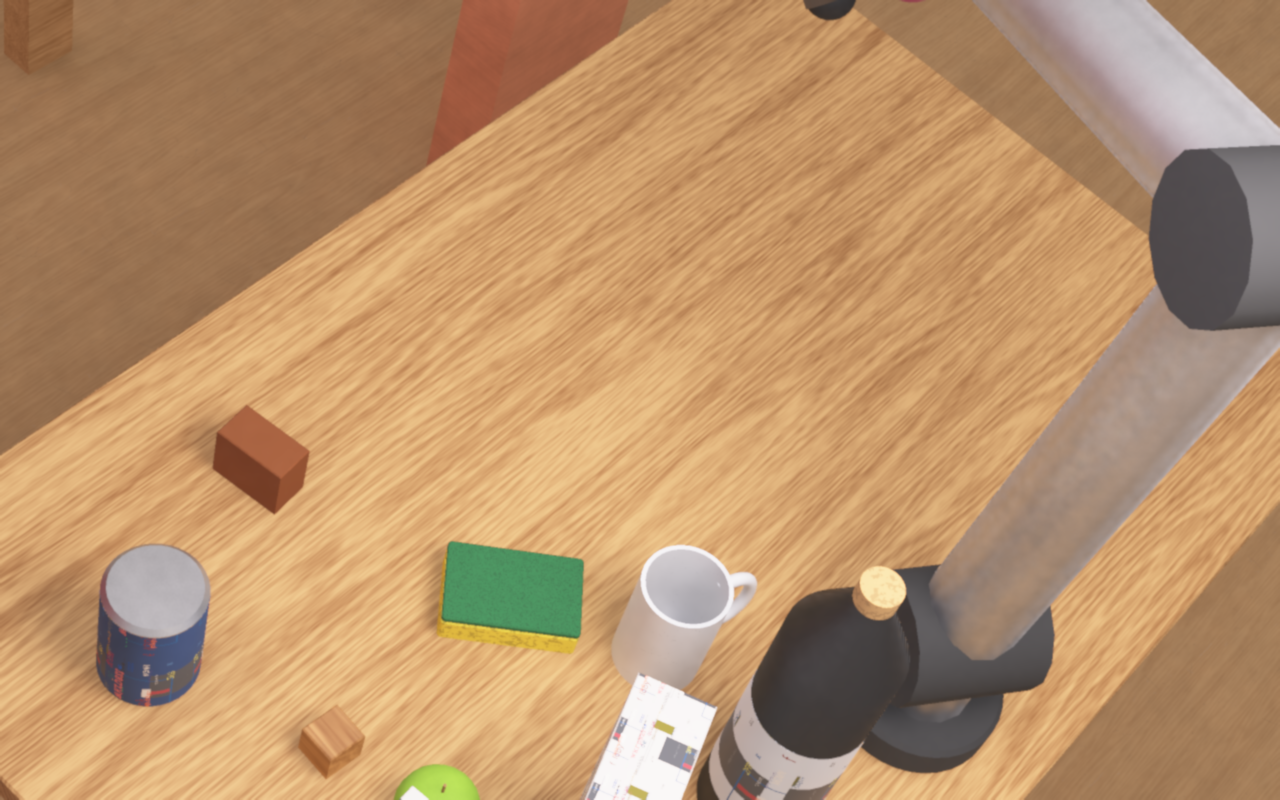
Work out how far the sponge at (511, 597) is from the camera's viewpoint.
(1) 3.6 m (2) 1.7 m
Answer: (2)
Along the viewing direction, how far away is the bottle at (813, 695)?
(1) 2.0 m (2) 1.4 m
Answer: (2)
distance camera the block at (260, 459)
(1) 2.4 m (2) 1.7 m
Answer: (2)
